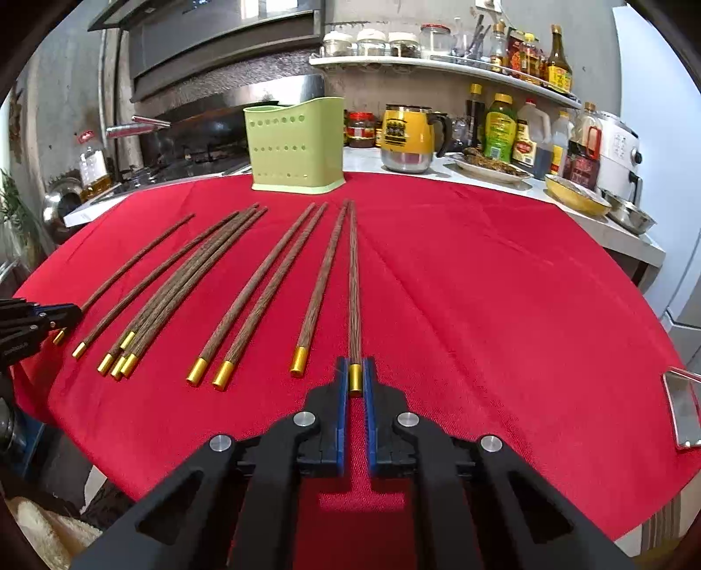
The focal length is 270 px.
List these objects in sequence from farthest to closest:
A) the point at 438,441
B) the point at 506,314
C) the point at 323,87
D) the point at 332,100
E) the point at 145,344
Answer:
the point at 323,87 > the point at 332,100 > the point at 506,314 > the point at 145,344 > the point at 438,441

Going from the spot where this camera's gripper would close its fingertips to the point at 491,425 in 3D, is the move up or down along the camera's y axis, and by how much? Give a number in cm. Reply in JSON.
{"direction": "down", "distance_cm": 2.4}

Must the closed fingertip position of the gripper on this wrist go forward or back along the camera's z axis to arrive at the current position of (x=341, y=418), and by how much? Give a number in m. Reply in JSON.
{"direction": "back", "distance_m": 0.053}

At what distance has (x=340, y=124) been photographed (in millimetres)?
321

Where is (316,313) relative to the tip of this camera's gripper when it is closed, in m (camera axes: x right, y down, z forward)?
(-0.024, -0.028, 0.038)

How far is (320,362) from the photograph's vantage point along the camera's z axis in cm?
14.1

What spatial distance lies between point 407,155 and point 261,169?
257mm

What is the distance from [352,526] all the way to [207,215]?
0.362 meters

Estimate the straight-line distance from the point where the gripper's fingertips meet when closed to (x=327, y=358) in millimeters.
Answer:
22

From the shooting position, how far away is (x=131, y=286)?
0.193 metres

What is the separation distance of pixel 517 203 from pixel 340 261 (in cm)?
33.3

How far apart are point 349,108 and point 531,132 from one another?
22.56 inches

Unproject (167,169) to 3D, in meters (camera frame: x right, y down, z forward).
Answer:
(-0.637, -0.443, 0.680)

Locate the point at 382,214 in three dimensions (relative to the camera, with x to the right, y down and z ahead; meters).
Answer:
(0.032, -0.095, 0.290)

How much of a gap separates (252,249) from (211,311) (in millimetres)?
84

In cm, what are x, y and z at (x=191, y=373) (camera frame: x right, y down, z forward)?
(-8.8, 4.0, 12.3)

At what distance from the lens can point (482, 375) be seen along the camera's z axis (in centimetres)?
13.2

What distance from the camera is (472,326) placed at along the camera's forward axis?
161 millimetres

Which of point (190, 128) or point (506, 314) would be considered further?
point (190, 128)

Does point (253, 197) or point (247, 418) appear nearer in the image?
point (247, 418)

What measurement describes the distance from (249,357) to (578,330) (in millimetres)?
232

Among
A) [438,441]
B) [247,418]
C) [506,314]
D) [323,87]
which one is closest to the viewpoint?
[438,441]

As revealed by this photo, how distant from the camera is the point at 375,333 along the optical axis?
6.18 inches

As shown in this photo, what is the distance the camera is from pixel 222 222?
282mm

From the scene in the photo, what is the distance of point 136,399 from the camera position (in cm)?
11.1

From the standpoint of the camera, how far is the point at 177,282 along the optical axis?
0.187m
